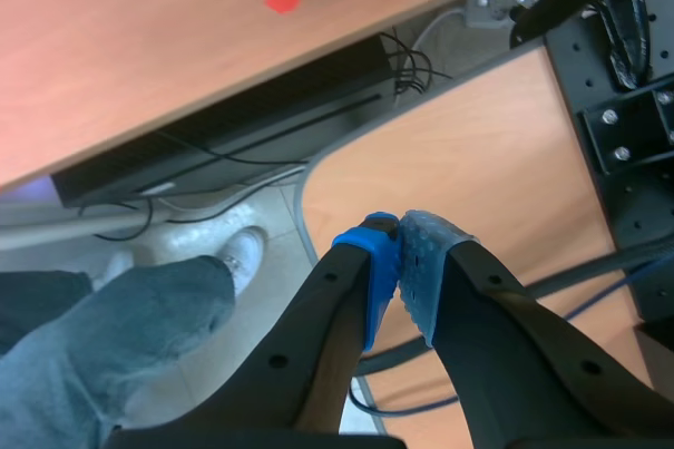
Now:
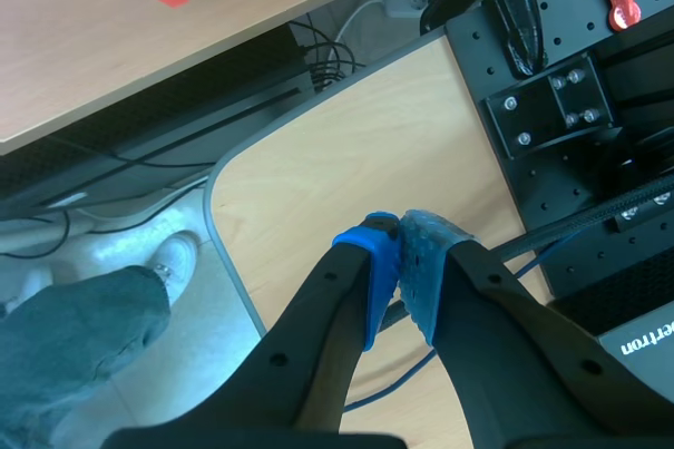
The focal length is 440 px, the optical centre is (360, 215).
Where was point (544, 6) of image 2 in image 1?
[652, 18]
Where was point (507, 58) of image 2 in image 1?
[608, 70]
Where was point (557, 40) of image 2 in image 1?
[664, 53]
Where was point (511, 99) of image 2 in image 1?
[611, 112]
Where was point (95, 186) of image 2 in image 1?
[183, 177]
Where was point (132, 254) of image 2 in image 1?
[204, 244]
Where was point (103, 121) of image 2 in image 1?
[200, 117]
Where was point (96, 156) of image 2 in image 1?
[191, 149]
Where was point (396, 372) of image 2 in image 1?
hidden
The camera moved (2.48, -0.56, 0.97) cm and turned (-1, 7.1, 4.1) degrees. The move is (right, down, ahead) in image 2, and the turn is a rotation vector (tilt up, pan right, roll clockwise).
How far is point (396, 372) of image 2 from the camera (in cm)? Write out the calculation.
In image 1: hidden, so can't triangulate
Estimated depth ≈ 37.8 cm
